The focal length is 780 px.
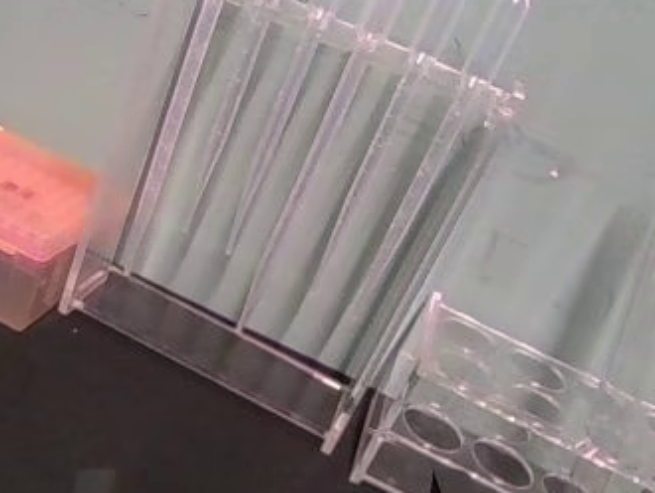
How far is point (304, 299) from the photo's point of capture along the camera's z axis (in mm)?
434

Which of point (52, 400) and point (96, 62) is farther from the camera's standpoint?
point (96, 62)

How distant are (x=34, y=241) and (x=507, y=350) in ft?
0.812

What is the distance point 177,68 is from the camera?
39.6 cm

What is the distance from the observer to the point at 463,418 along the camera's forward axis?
0.436 m

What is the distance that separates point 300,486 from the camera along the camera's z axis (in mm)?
350

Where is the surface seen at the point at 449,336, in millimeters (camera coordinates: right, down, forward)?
(64, 48, 426)

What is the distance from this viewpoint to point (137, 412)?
346mm

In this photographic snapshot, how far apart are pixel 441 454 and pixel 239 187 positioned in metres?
0.173

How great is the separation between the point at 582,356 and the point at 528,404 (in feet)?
0.134

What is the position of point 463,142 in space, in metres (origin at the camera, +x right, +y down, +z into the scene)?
(0.064, -0.050, 0.386)

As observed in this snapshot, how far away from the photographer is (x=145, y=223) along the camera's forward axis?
430 mm

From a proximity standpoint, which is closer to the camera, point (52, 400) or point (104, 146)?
point (52, 400)

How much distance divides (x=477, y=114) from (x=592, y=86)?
0.168 ft

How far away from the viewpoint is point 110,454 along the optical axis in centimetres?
31.7

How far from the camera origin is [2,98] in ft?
1.396

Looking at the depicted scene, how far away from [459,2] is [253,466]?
8.99 inches

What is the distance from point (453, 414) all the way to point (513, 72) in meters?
0.183

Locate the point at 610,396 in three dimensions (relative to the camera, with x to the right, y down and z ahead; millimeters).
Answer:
(144, 77, 421)

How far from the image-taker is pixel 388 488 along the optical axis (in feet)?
1.213
